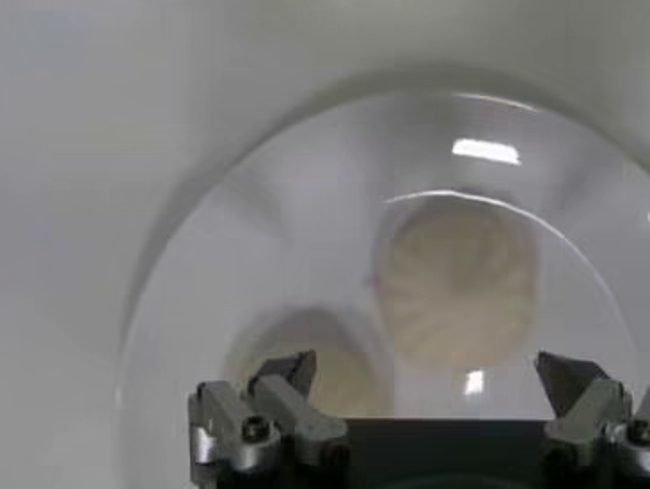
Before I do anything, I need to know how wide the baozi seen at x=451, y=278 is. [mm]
A gripper closing on the baozi seen at x=451, y=278 needs an opening of about 86 mm.

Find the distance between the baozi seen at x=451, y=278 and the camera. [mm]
The baozi seen at x=451, y=278 sits 308 mm from the camera.

